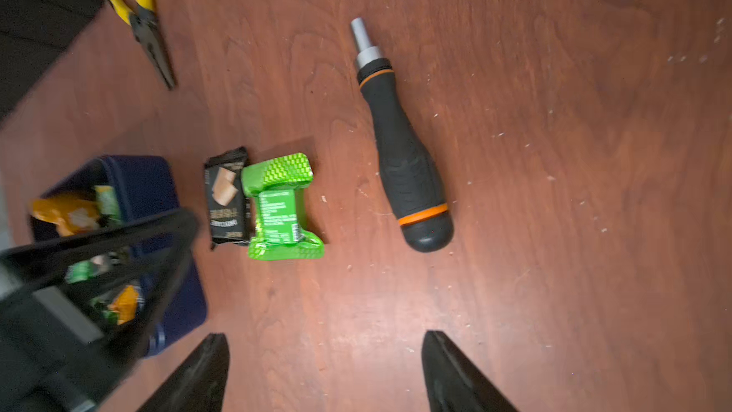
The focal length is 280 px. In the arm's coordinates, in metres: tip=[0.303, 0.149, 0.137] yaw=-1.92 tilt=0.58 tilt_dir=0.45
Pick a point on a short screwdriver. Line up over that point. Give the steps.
Short screwdriver: pixel (408, 171)
Going straight down, the gripper lands at: (403, 254)
Offset right in the picture ≈ 0.008 m
Offset up in the picture ≈ 0.057 m
Picture right, in the arm's axes = (cos(yaw), sin(yaw)) = (cos(-1.92), sin(-1.92)) = (-0.342, -0.940)
Picture up, in the arm's axes = (-sin(yaw), cos(yaw)) = (0.940, -0.342)
Move = offset right × picture right + offset up × picture up = 0.008 × (-0.342, -0.940) + 0.057 × (0.940, -0.342) = (0.051, -0.027) m
Goal = tip + move = (0.303, 0.149) + (0.051, -0.027) = (0.354, 0.122) m
Distance to move = √(0.051² + (-0.027)²) = 0.058 m
Lined up before the move (within 0.02 m)? 0.058 ≥ 0.02, so no
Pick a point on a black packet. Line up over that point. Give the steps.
Black packet: pixel (230, 216)
Going straight down, the gripper lands at: (403, 254)
Offset right in the picture ≈ -0.155 m
Offset up in the picture ≈ 0.017 m
Picture right, in the arm's axes = (cos(yaw), sin(yaw)) = (cos(-1.92), sin(-1.92)) = (-0.342, -0.940)
Picture up, in the arm's axes = (-sin(yaw), cos(yaw)) = (0.940, -0.342)
Move = offset right × picture right + offset up × picture up = -0.155 × (-0.342, -0.940) + 0.017 × (0.940, -0.342) = (0.069, 0.140) m
Goal = tip + move = (0.303, 0.149) + (0.069, 0.140) = (0.372, 0.289) m
Distance to move = √(0.069² + 0.140²) = 0.156 m
Lined up before the move (within 0.02 m)? 0.156 ≥ 0.02, so no
